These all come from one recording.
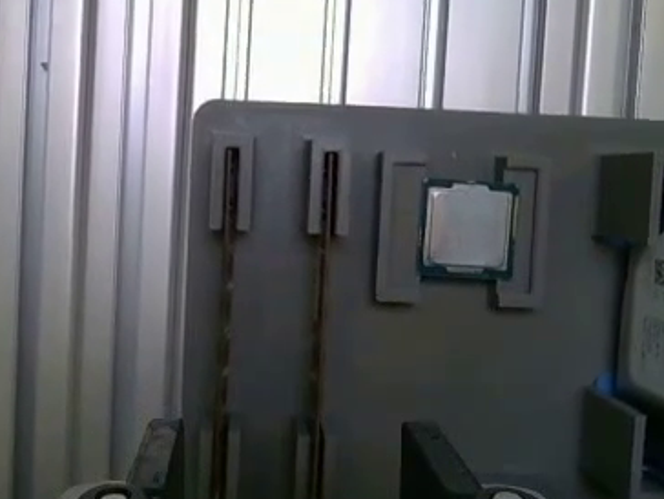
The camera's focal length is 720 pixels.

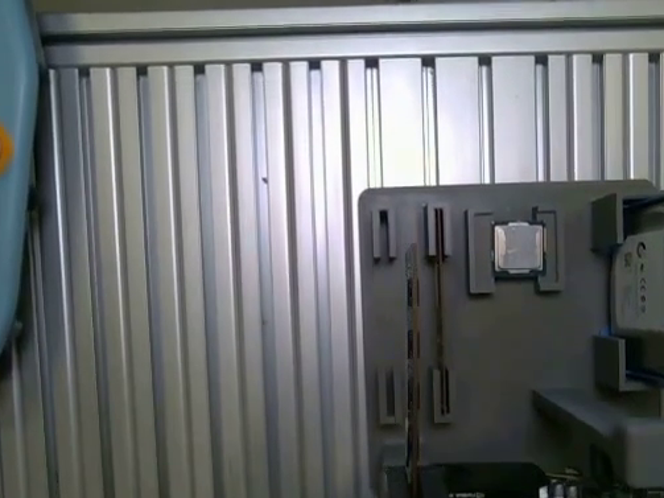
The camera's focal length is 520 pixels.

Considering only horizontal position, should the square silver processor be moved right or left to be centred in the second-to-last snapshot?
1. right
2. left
2

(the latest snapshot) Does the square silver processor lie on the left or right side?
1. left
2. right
2

